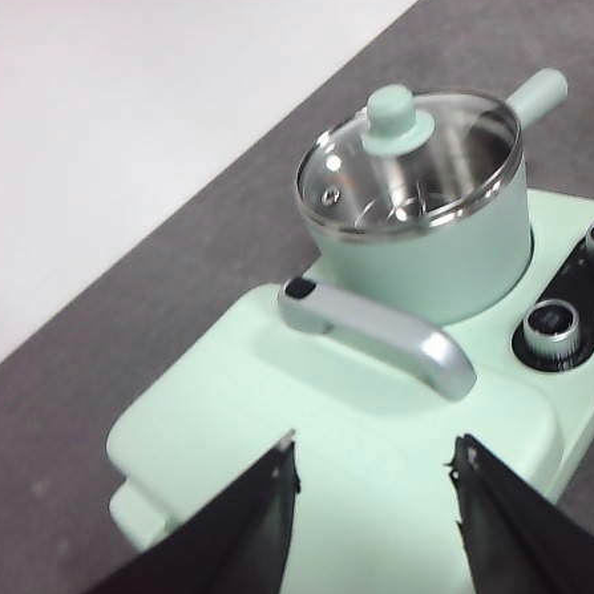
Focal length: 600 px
1. Give the horizontal offset in the image from the fingertips to the flat griddle cover at (340,445).
left by 0.8 inches
2. In the approach direction, what's the distance between the fingertips and the flat griddle cover at (340,445)?
6.8 inches
3. camera view, up or down, to get the fingers pointed at the flat griddle cover at (340,445)
down
